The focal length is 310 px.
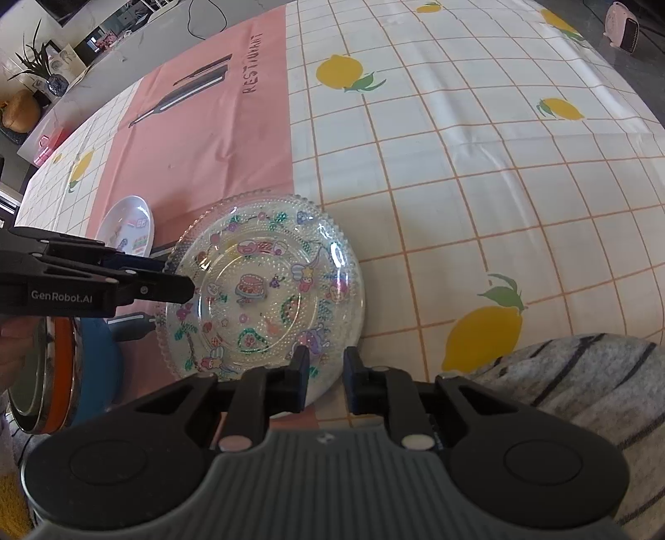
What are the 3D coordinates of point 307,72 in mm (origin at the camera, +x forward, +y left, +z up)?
(275, 21, 218)

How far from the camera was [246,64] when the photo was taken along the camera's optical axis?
0.31m

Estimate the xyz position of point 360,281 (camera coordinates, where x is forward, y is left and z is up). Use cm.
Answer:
(17.7, -1.8, -0.1)

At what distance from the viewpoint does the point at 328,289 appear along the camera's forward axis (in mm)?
186

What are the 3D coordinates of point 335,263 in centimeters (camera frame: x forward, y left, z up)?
(18.6, -0.4, 1.0)

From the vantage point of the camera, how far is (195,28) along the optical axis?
110.5cm

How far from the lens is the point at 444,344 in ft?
0.56

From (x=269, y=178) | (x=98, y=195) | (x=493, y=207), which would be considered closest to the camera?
(x=493, y=207)

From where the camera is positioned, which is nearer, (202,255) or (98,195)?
(202,255)

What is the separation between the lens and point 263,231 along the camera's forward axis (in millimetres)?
212

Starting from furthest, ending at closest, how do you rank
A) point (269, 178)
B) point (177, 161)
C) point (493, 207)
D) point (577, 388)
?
point (177, 161) > point (269, 178) > point (493, 207) > point (577, 388)

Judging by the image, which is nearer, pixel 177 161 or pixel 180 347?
pixel 180 347

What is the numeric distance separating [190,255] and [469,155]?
221 millimetres

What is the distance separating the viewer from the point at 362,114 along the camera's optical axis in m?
0.24

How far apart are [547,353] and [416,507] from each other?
0.09m

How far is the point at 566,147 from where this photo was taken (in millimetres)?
179

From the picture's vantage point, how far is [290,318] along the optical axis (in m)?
0.19

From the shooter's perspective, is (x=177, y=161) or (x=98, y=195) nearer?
(x=177, y=161)

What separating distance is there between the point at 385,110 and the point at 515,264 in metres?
0.16

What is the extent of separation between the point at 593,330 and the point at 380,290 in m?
0.15

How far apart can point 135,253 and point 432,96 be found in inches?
11.97

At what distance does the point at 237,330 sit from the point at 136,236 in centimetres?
15.7

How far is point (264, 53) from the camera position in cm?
31.2
